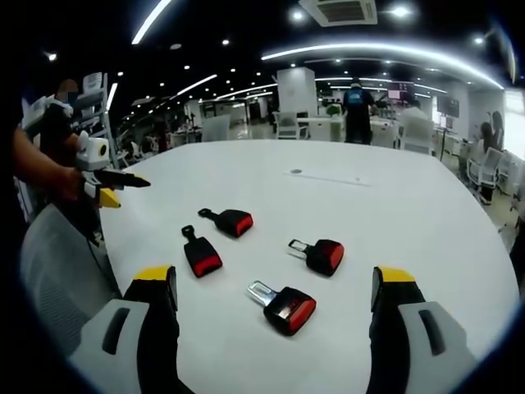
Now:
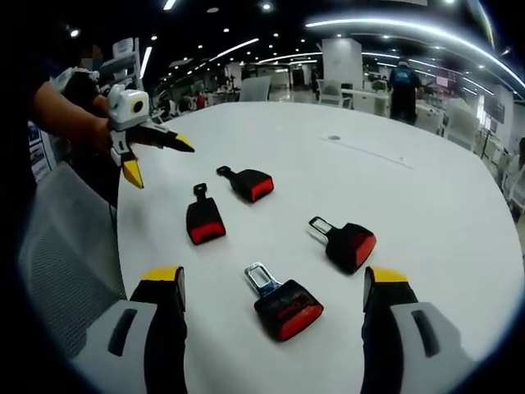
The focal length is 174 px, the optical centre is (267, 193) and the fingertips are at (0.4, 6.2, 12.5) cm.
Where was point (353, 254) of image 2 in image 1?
[328, 261]
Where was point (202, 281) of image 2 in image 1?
[212, 305]
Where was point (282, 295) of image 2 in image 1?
[283, 299]
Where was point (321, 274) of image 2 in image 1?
[306, 280]
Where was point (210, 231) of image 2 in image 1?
[209, 264]
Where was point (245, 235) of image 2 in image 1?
[238, 263]
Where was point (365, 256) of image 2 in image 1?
[338, 261]
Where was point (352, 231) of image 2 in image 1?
[323, 245]
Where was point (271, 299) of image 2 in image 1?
[275, 303]
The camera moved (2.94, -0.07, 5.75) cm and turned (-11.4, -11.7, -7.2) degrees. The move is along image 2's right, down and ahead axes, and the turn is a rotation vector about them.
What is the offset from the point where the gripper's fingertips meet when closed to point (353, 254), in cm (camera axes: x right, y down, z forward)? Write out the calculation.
Match in image 1: (328, 261)
Lens distortion: too large to triangulate
Depth by eye ≈ 15.9 cm
Right of the camera ≈ 9.1 cm
Down from the camera ≈ 6.5 cm
From the fingertips = (right, down, depth) − fingertips = (9.1, 6.5, 15.9) − (0.4, 6.2, 12.5) = (8.7, 0.3, 3.4) cm
Between the fingers? no
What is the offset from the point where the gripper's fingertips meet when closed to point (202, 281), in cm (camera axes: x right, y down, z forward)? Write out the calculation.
Match in image 1: (212, 305)
Lens distortion: too large to triangulate
Depth by eye ≈ 17.9 cm
Right of the camera ≈ -7.9 cm
Down from the camera ≈ 10.7 cm
From the fingertips = (right, down, depth) − fingertips = (-7.9, 10.7, 17.9) − (0.4, 6.2, 12.5) = (-8.3, 4.5, 5.4) cm
Between the fingers? no
